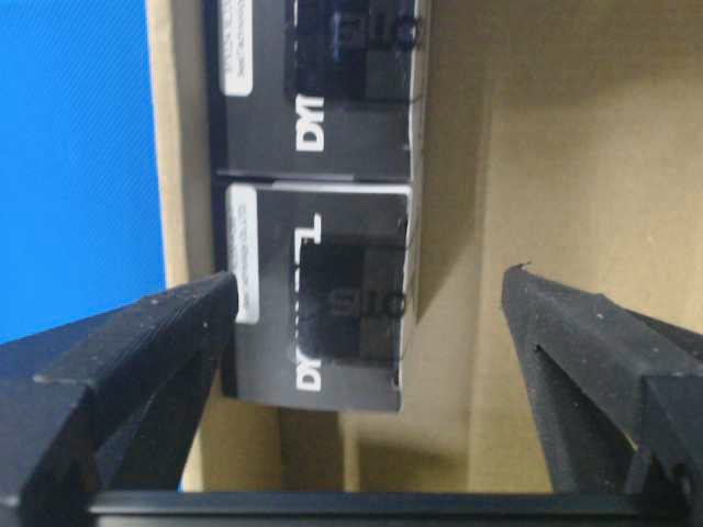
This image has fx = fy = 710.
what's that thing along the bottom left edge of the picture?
a dark gripper finger
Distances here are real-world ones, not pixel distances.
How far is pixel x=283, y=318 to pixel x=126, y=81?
That's roughly 97 mm.
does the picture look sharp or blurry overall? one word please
blurry
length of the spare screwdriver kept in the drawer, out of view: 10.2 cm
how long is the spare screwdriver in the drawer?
10.2 cm
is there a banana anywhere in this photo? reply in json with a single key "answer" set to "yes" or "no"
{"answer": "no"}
